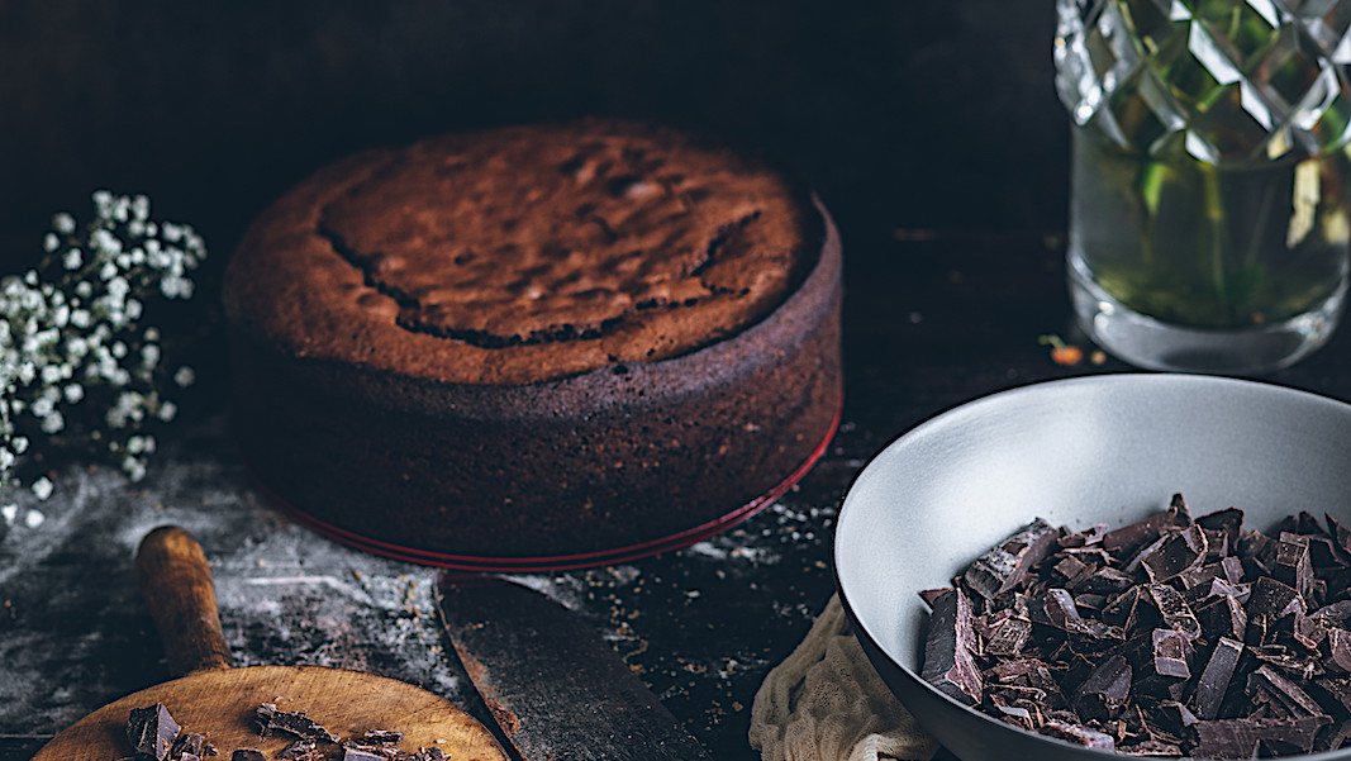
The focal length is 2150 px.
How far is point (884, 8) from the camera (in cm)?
90.4
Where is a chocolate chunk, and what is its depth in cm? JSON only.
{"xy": [952, 648], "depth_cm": 64.3}
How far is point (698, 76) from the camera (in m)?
0.923
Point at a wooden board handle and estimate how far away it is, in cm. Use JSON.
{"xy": [181, 600], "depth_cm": 72.5}
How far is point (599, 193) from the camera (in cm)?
83.6
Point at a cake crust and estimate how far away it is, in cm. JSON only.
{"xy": [528, 396], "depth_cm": 73.4}
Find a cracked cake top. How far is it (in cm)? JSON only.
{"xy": [521, 252], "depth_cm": 79.9}
